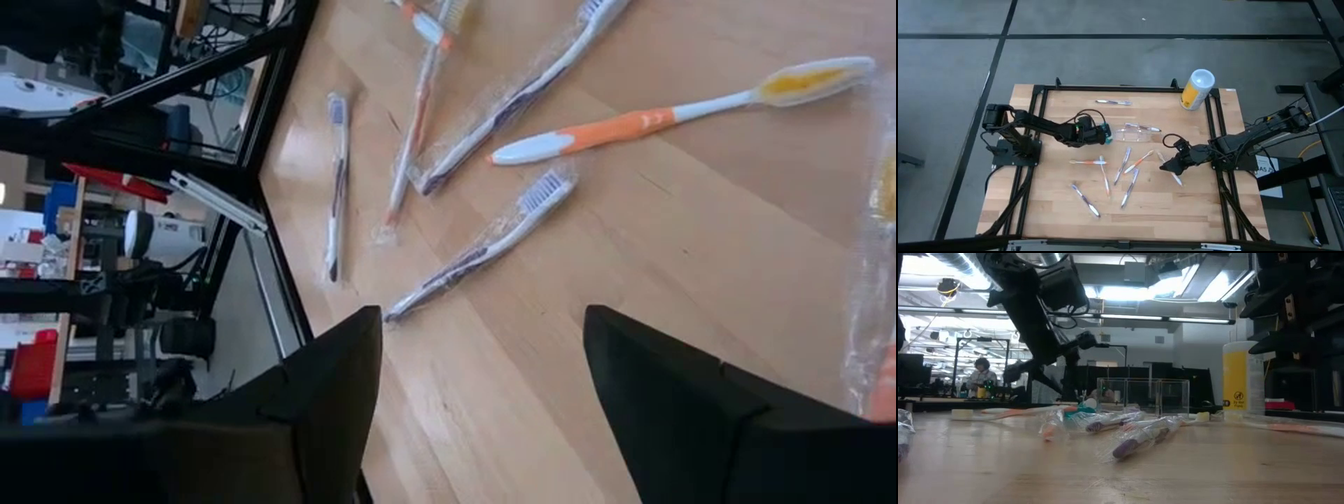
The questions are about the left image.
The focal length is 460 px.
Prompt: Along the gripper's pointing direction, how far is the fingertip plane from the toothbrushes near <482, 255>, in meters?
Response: 0.164 m

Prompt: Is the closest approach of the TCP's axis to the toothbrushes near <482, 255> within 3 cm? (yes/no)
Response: no

